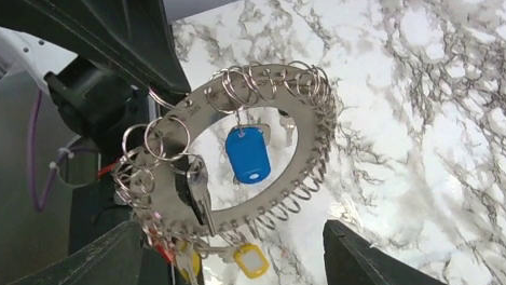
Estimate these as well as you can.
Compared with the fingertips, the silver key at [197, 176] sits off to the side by 0.8 inches left.
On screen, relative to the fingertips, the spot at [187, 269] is lower.
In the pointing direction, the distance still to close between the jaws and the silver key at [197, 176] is 2.7 inches.
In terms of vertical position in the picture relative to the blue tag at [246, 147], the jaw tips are further down.
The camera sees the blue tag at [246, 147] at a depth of 9.6 inches.
